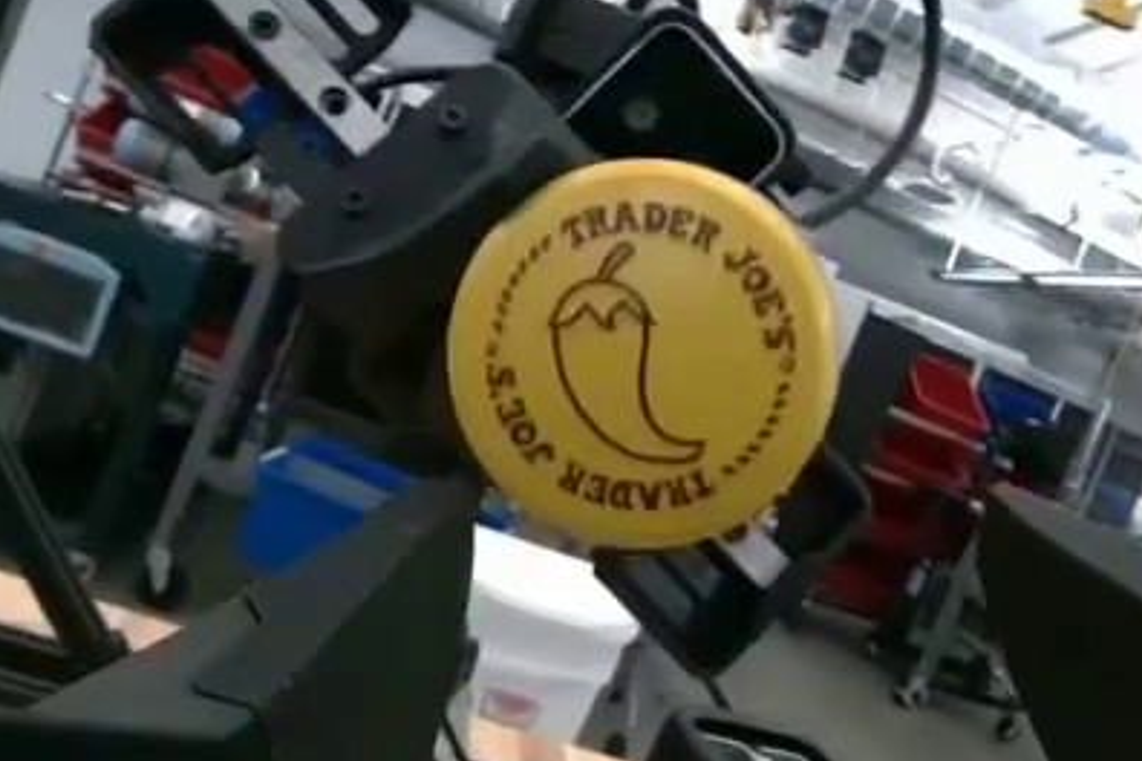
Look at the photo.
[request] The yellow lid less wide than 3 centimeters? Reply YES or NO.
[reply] NO
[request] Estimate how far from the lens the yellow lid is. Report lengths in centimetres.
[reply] about 11.4 centimeters
